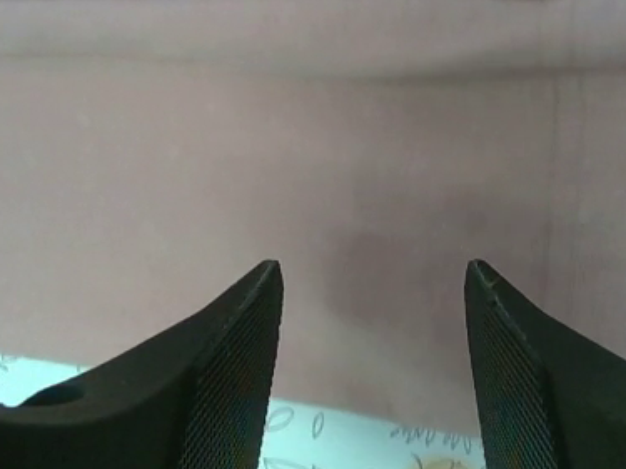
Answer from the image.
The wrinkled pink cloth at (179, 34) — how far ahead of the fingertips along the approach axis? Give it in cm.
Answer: 8.2 cm.
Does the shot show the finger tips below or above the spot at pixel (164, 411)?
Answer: Above.
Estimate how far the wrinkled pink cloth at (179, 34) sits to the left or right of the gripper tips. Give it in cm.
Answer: 5.9 cm to the left.
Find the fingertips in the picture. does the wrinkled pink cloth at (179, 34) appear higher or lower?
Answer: Higher.
